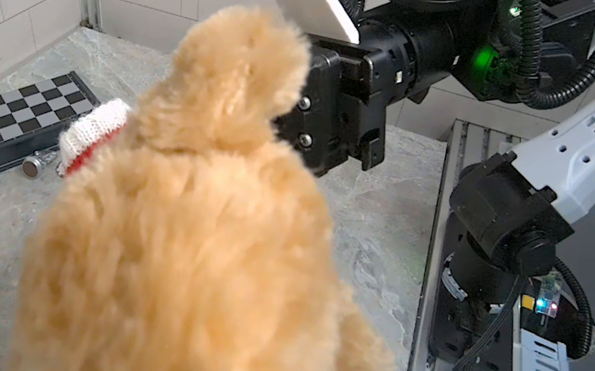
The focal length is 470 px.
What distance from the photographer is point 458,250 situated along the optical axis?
584mm

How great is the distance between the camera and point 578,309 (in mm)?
613

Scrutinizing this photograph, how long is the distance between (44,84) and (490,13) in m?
0.627

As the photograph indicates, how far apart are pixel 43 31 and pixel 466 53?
31.43 inches

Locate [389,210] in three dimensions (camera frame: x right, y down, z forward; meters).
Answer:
(0.110, 0.028, 0.683)

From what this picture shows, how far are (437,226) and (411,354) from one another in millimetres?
182

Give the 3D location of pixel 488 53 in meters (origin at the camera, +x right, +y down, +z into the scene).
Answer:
(0.114, -0.079, 0.331)

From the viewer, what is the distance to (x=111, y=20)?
944 millimetres

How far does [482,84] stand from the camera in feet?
1.130

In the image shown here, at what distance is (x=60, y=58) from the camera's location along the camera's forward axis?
799 mm

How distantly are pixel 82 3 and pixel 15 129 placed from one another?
1.415 ft

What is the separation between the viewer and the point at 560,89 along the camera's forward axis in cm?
35.9

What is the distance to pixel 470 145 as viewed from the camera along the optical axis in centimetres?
80.5

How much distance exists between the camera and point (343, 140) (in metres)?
0.289

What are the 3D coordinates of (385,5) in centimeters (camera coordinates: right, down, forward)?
(5.4, -11.0, 32.4)

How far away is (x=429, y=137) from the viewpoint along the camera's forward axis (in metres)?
0.817
